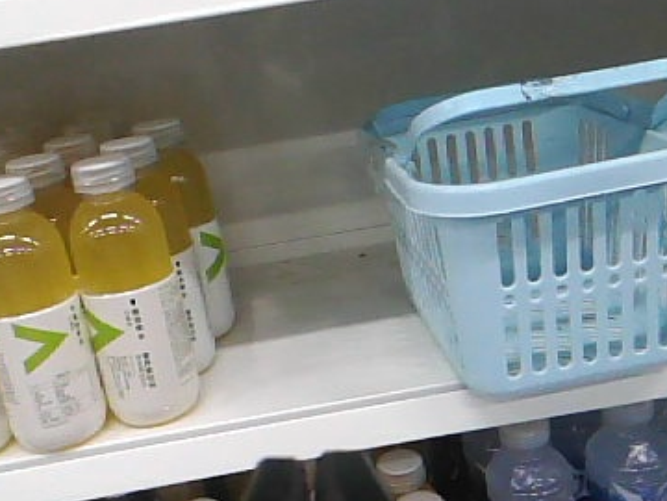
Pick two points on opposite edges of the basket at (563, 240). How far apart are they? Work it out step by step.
Physical span ≈ 19.6 cm
Edge pixels: (536, 80), (587, 381)
Span in the image = √((587 − 536)² + (381 − 80)²) = 305 px
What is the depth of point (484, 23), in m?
0.888
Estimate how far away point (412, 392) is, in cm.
62.9
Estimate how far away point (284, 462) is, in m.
0.112
